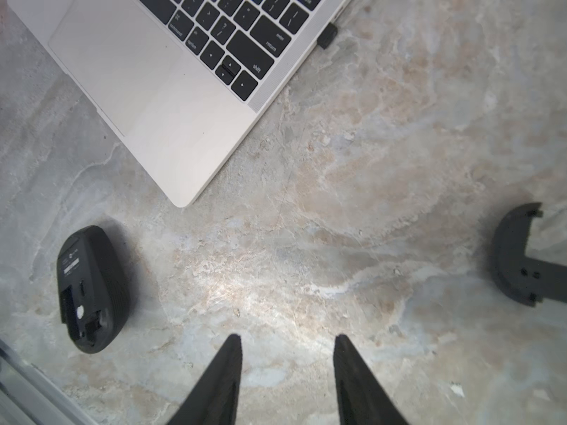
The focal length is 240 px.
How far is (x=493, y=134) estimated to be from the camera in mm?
148

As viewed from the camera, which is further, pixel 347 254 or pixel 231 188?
pixel 231 188

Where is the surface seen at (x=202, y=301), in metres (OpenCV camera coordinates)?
(-0.066, 0.068, 0.197)

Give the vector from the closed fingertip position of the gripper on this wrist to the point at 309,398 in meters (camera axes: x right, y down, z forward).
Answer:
(0.016, 0.077, 0.079)

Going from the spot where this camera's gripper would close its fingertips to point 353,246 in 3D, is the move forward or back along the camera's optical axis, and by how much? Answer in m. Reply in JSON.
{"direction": "forward", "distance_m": 0.074}

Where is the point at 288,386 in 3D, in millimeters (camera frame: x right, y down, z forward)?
(4, 122, 179)

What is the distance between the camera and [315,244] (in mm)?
175

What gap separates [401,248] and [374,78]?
0.11m

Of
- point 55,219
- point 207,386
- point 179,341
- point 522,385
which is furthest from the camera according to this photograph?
point 55,219

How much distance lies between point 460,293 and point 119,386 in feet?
0.94

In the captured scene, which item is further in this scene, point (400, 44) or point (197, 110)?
point (197, 110)

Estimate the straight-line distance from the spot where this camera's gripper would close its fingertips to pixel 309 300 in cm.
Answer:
8.3

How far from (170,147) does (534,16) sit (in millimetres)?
263

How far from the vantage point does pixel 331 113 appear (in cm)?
17.4

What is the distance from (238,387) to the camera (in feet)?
0.22

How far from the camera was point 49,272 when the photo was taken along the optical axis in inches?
9.50

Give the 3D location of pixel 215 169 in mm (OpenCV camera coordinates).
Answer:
(-54, -31, 189)

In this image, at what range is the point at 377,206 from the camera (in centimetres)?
16.5

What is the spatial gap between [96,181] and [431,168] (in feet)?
0.93

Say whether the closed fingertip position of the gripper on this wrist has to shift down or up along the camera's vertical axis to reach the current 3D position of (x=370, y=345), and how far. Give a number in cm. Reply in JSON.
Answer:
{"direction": "down", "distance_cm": 3.6}

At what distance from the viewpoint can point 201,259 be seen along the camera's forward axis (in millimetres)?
199

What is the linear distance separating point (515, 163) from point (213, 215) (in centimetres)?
21.1

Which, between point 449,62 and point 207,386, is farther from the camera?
point 449,62

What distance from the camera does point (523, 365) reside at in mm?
142

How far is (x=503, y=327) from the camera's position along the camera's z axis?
0.14m

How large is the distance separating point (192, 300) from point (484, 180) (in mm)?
228

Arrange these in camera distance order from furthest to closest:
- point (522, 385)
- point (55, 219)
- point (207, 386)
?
point (55, 219) → point (522, 385) → point (207, 386)
